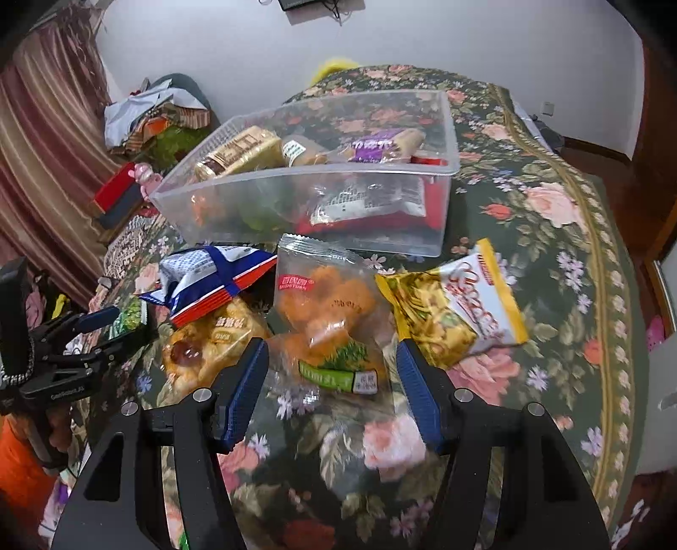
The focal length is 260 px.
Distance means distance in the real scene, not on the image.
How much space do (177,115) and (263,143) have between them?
5.199 feet

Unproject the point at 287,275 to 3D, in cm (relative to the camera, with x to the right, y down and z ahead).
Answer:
(-2.3, -0.3, 13.9)

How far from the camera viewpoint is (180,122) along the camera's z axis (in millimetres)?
1194

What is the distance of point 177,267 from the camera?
0.153m

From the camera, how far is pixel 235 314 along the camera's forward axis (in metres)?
0.150

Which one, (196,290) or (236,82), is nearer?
(196,290)

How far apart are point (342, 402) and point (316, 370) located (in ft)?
0.109

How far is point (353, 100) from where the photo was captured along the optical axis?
21.7 centimetres

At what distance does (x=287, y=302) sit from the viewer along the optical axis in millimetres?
133

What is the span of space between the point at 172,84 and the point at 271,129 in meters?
1.679

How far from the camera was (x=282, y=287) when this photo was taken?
0.137 m

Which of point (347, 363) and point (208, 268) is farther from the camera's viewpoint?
point (208, 268)

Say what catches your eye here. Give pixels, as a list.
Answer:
- clear plastic bin [305,169]

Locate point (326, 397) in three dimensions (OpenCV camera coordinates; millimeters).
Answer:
(-2, 64, 134)

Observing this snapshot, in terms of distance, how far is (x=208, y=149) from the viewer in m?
0.242

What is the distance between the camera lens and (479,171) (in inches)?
8.27

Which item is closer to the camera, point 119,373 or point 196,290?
point 196,290

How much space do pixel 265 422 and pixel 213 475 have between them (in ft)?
0.315
